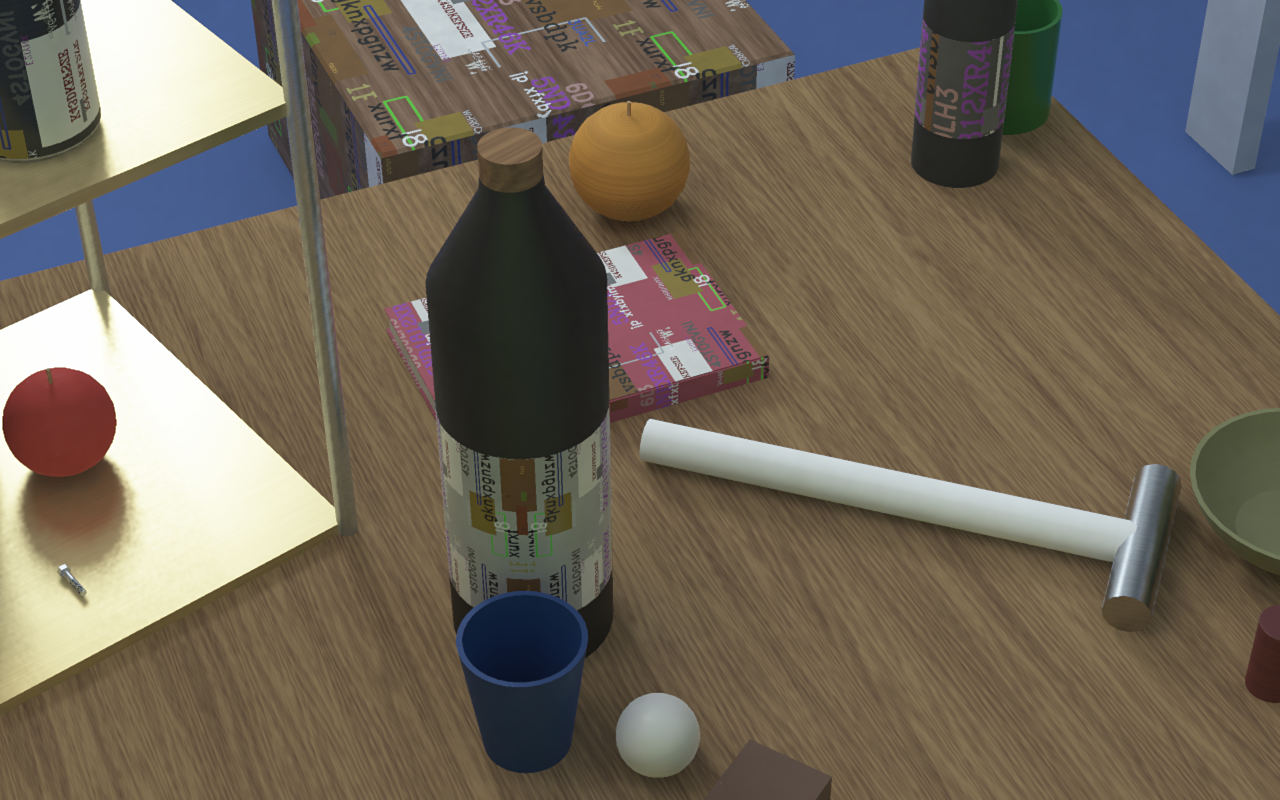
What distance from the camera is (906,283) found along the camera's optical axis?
151.8cm

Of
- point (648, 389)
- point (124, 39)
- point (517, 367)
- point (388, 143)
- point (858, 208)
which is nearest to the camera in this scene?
point (517, 367)

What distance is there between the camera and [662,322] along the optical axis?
4.796 ft

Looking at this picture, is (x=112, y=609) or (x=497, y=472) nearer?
(x=497, y=472)

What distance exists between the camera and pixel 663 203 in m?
1.543

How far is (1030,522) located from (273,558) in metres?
0.423

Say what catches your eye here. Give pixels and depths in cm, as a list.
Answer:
- cup [519, 654]: 122.3 cm
- ball [657, 735]: 118.2 cm

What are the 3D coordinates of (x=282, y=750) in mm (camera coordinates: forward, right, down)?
(1225, -185, 181)

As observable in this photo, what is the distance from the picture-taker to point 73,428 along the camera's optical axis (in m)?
1.336

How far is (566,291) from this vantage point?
1.116 m

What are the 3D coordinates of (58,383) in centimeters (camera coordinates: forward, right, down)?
(134.4, -33.0, -0.9)

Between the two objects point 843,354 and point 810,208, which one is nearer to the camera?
point 843,354

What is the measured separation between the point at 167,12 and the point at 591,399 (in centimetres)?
30.2

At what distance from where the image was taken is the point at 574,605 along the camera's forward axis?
124.0 cm

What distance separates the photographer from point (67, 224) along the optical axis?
10.052ft

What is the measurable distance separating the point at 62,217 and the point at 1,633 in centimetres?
187.8

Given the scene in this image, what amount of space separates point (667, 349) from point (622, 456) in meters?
0.084

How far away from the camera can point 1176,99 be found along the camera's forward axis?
3269 millimetres
